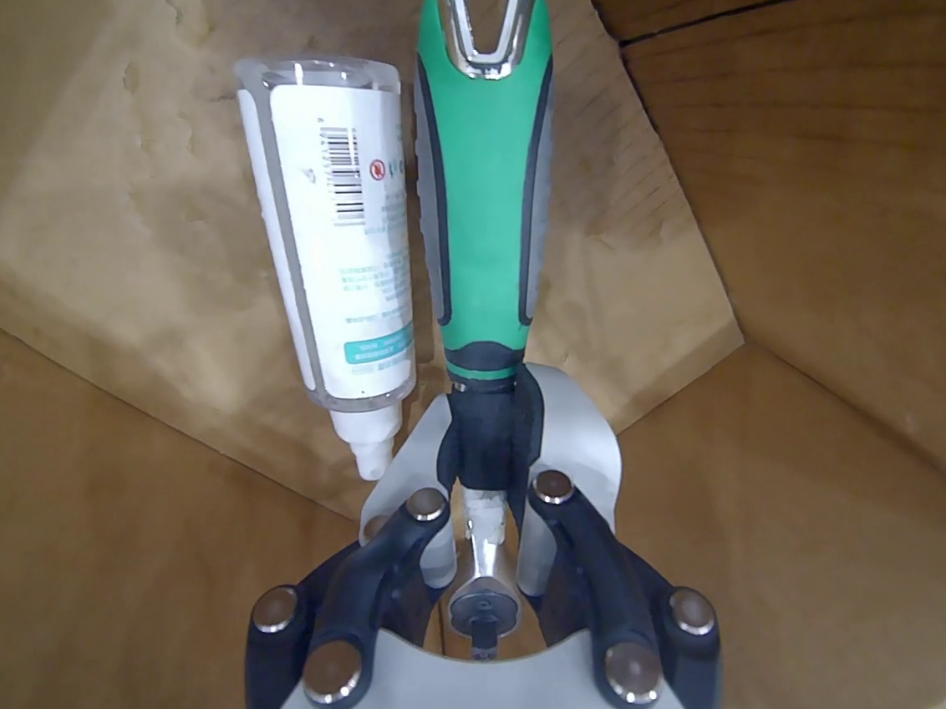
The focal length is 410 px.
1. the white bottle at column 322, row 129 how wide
0.038m
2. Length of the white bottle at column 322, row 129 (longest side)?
0.114m
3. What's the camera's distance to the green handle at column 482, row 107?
0.077m
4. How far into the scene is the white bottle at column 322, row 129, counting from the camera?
0.097m
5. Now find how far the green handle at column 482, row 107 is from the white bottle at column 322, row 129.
0.046m
